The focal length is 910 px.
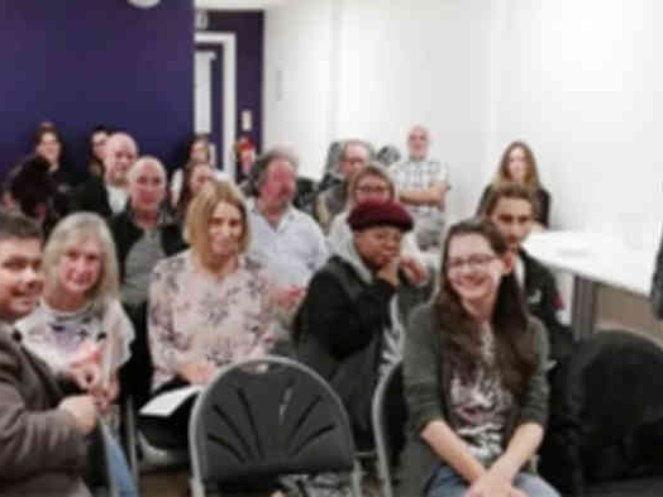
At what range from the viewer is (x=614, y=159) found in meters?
5.17

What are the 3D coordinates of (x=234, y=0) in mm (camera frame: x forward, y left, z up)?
(10203, 1090, 2792)

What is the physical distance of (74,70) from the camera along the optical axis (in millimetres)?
5451

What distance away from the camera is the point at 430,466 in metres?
2.16

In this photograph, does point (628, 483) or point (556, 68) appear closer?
point (628, 483)

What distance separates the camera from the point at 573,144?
5.55 meters

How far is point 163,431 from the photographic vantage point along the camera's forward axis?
258 centimetres

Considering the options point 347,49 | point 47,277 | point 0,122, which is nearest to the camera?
point 47,277

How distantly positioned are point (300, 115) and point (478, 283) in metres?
8.09

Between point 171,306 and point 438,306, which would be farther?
point 171,306

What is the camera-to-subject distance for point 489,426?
2.21 metres

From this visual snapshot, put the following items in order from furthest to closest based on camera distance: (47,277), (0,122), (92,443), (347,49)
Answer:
(347,49) → (0,122) → (47,277) → (92,443)

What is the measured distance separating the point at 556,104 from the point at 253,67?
6.18 m

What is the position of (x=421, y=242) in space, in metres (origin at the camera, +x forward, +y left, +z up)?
(6.15, -0.60, 0.04)

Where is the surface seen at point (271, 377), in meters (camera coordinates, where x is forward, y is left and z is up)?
(2.32, 0.15, -0.33)

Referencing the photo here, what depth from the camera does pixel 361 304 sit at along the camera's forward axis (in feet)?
8.79

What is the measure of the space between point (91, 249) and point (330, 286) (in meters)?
0.70

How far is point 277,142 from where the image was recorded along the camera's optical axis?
1099 centimetres

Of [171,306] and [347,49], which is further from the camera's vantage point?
[347,49]

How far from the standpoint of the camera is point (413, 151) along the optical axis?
6605mm

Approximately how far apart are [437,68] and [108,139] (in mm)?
3204

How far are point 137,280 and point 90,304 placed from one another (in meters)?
0.84

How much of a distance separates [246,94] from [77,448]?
390 inches
